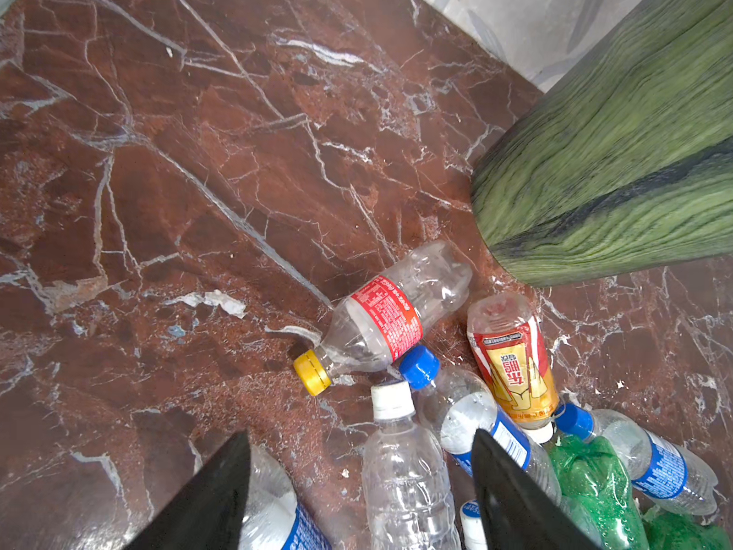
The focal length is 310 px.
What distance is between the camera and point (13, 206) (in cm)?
19.9

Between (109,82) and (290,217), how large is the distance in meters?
0.171

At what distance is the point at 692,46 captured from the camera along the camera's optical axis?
7.63 inches

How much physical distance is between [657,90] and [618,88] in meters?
0.026

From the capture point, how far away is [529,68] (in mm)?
516

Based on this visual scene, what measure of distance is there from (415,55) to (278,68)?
19.2 cm

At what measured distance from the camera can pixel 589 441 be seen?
307mm

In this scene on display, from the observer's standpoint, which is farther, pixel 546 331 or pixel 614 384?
pixel 614 384

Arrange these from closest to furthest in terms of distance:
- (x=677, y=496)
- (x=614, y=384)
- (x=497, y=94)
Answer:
(x=677, y=496), (x=614, y=384), (x=497, y=94)

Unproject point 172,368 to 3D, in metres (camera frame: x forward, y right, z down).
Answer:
(0.213, -0.136, 0.061)

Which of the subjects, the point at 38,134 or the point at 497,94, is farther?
the point at 497,94

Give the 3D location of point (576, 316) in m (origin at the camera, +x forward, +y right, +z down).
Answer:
(0.406, 0.271, 0.051)

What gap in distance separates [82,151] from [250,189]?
0.387 ft

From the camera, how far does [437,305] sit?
0.245 meters

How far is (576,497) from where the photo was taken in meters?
0.279

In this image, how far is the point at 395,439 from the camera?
0.219 m

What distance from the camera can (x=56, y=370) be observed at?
0.618ft

